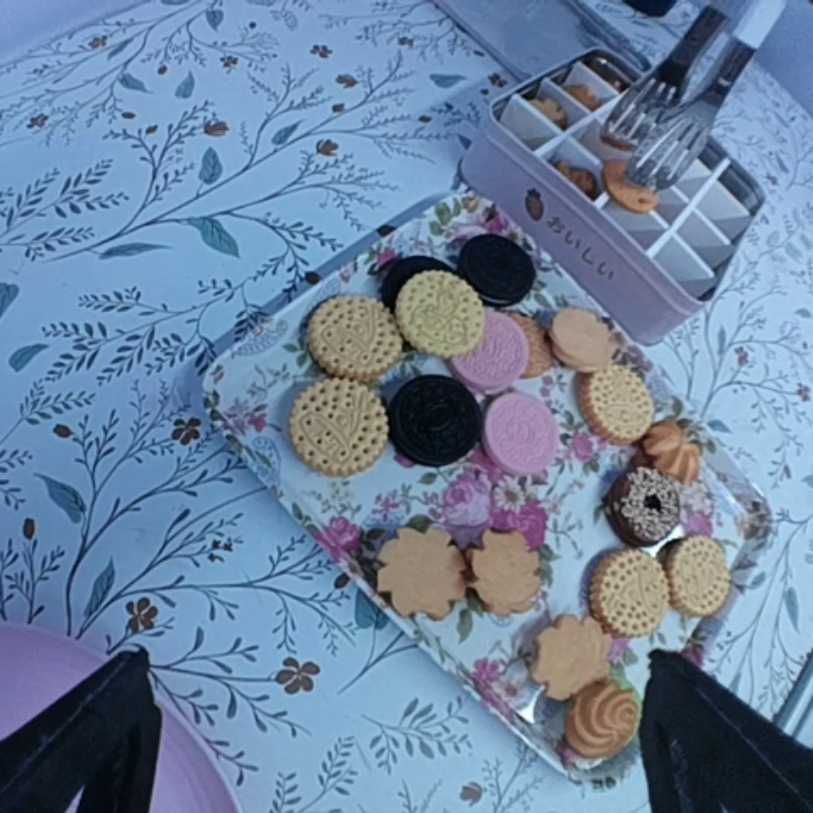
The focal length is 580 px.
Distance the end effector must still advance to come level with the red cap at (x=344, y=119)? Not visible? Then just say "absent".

absent

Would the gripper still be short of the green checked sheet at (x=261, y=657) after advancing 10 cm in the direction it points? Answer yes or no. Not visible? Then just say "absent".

absent

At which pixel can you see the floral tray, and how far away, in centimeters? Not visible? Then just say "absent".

(x=456, y=502), 28.0 cm

